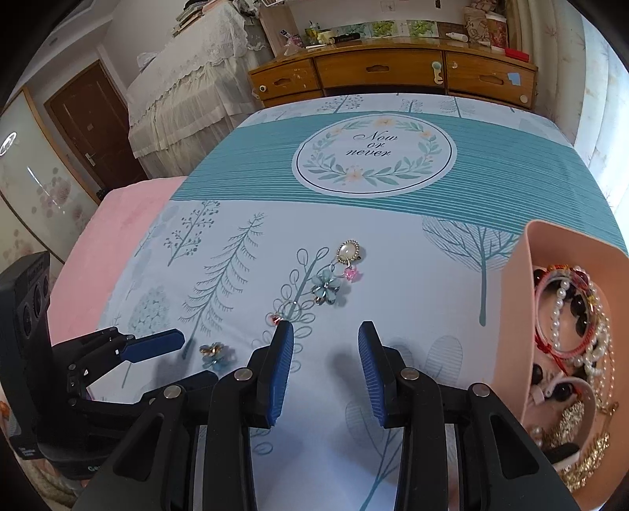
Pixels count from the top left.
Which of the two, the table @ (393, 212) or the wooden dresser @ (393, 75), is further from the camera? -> wooden dresser
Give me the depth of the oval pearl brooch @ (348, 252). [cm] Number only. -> 18.0
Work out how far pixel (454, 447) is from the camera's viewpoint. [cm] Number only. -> 9.4
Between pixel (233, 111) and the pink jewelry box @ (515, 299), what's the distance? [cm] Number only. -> 127.0
